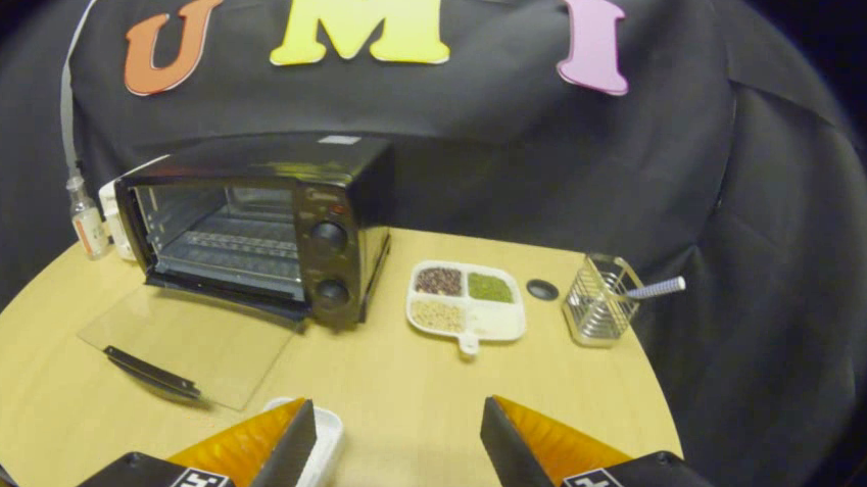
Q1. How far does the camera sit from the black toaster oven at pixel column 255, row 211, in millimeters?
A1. approximately 555 mm

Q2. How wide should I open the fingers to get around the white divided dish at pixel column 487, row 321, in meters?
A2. approximately 0.160 m

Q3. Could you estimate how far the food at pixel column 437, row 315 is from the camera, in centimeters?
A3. approximately 40.9 cm

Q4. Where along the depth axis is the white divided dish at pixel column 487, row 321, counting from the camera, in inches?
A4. approximately 16.0 in

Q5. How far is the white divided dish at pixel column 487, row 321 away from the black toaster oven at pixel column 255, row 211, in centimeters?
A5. approximately 45.6 cm

